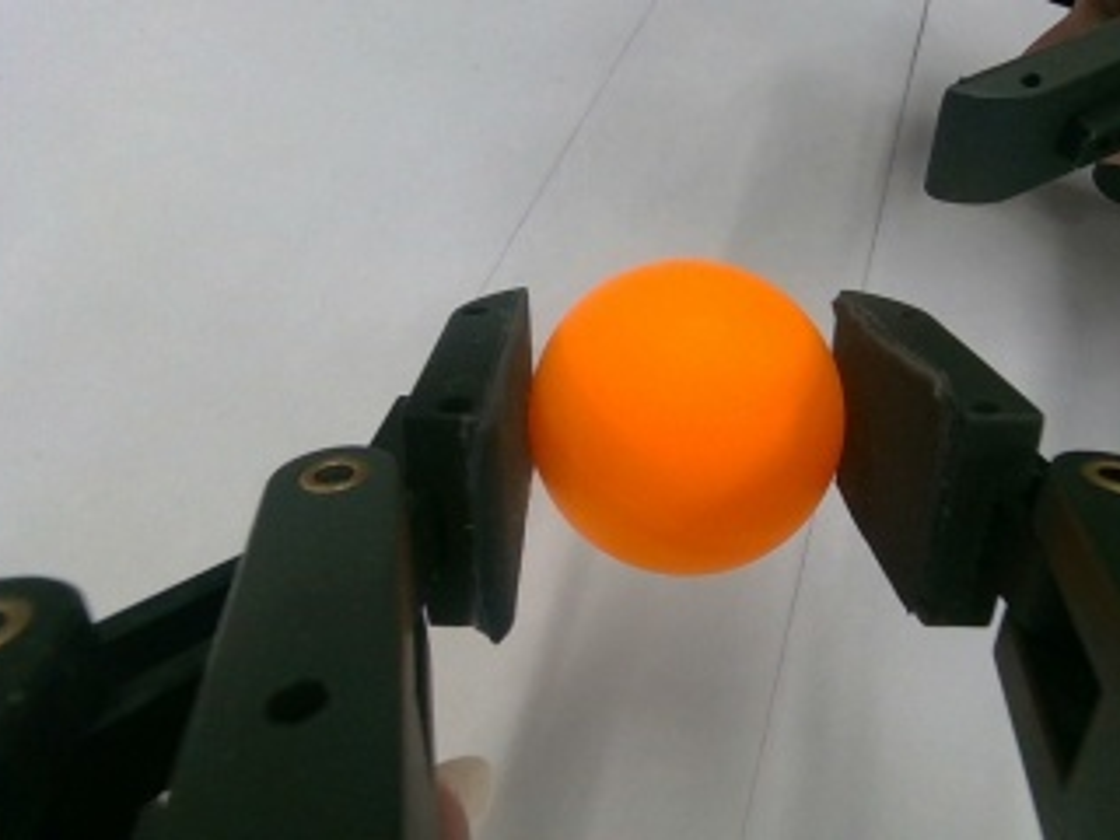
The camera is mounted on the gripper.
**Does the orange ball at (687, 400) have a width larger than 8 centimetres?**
No.

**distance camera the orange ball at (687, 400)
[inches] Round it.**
3 inches.

